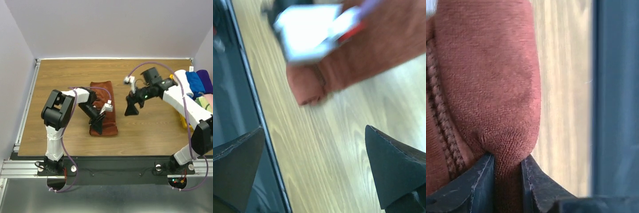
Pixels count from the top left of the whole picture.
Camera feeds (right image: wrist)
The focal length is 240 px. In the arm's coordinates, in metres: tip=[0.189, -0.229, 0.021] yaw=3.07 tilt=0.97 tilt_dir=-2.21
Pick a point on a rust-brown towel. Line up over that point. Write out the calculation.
Rust-brown towel: pixel (486, 73)
Spot straight below the gripper: (493, 152)
Error right in the picture ~ -0.024 m
Error up in the picture ~ 0.048 m
Picture right, in the arm's axes = (cos(yaw), sin(yaw)) = (cos(3.07), sin(3.07)) = (-0.997, 0.072)
Picture up, in the arm's axes = (-sin(yaw), cos(yaw)) = (-0.072, -0.997)
Move = error right * picture right + error up * picture up = -0.024 * (-0.997, 0.072) + 0.048 * (-0.072, -0.997) = (0.020, -0.050) m
Target = tip + move = (0.189, -0.229) + (0.020, -0.050) = (0.209, -0.279) m
Distance to move = sqrt(0.020**2 + (-0.050)**2) = 0.054 m
Lined up before the move (within 0.02 m)? 0.054 >= 0.02, so no
